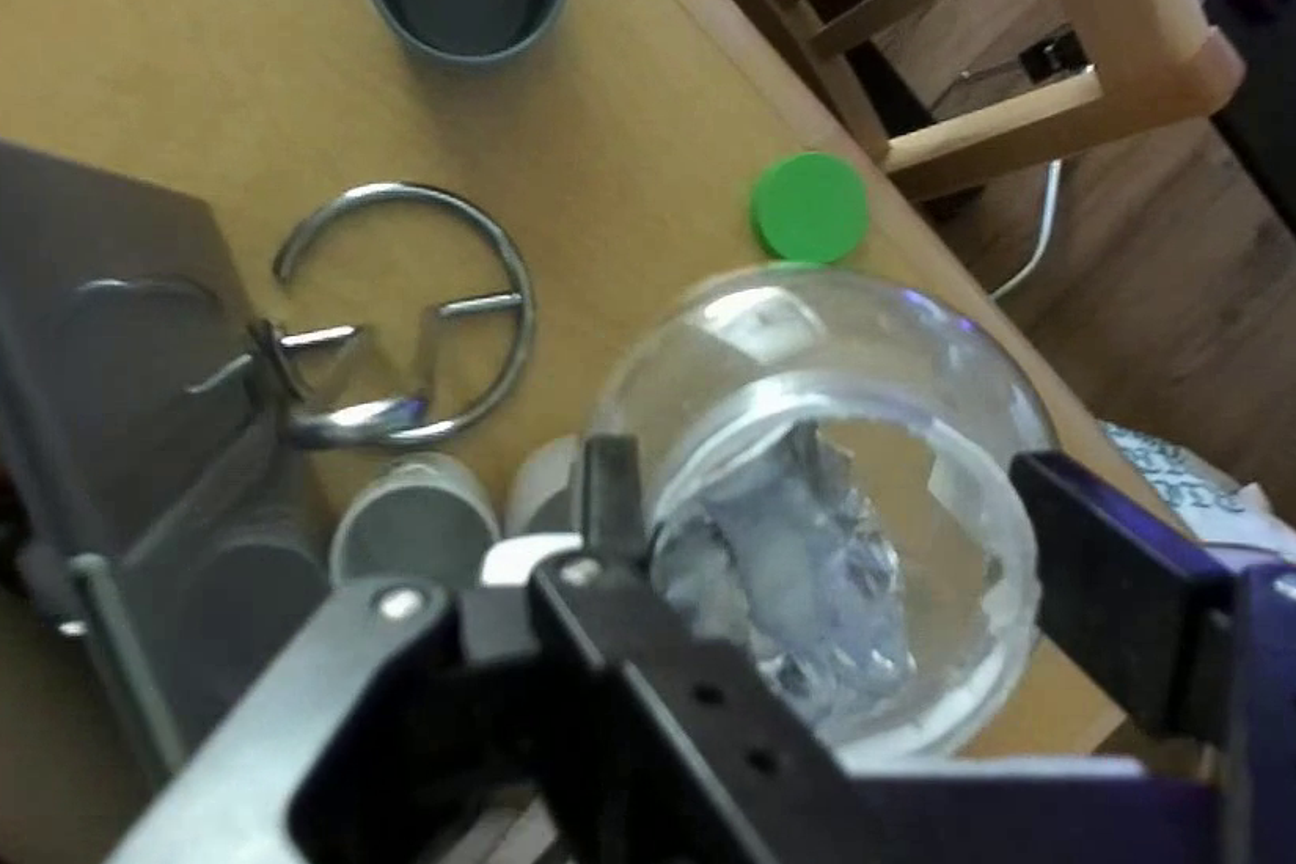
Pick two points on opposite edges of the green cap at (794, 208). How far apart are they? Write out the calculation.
True span ≈ 6.3 cm
Opposite edges: (748, 208), (867, 208)
Span in the image = 867 - 748 = 119 px
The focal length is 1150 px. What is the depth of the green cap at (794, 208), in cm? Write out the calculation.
Depth = focal length · true span / span in the image = 1150 · 6.3 / 119 = 60.9 cm
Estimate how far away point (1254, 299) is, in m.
1.52
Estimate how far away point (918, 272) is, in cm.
62.7
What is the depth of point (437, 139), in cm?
58.3
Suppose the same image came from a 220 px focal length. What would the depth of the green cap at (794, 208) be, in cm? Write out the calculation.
Depth = focal length · true span / span in the image = 220 · 6.3 / 119 = 11.6 cm
